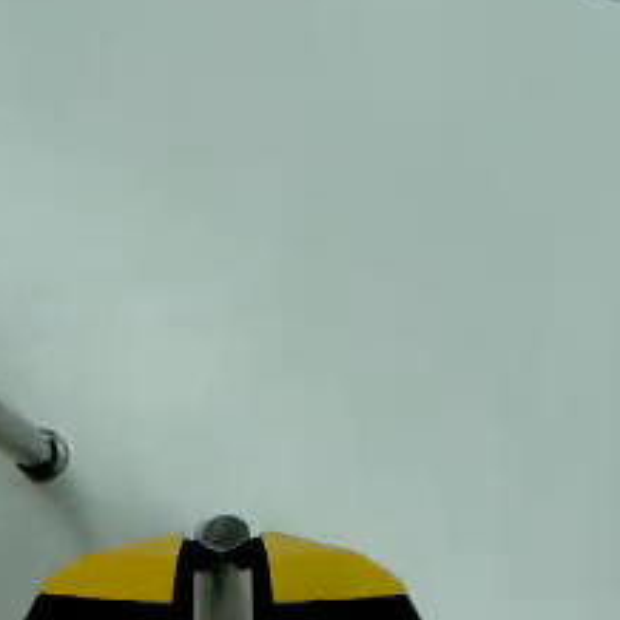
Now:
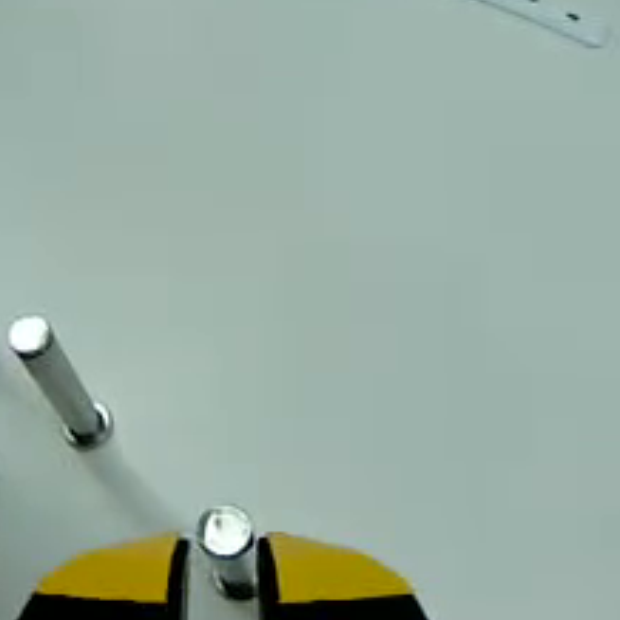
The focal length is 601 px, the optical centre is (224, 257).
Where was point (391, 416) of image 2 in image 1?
[370, 453]
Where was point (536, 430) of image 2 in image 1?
[529, 471]
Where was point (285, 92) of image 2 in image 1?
[267, 48]
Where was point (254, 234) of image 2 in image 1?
[225, 227]
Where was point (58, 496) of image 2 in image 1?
[16, 529]
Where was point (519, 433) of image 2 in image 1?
[510, 474]
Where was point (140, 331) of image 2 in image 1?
[97, 345]
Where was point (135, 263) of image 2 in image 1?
[92, 261]
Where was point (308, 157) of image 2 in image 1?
[290, 130]
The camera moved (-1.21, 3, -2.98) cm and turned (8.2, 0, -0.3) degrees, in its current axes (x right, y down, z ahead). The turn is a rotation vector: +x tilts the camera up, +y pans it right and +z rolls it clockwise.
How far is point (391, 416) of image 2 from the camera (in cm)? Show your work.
In image 1: (370, 453)
Lens distortion: too large to triangulate
Depth: about 19.1 cm
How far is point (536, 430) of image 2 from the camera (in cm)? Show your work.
In image 1: (529, 471)
Lens distortion: too large to triangulate
Depth: about 18.0 cm
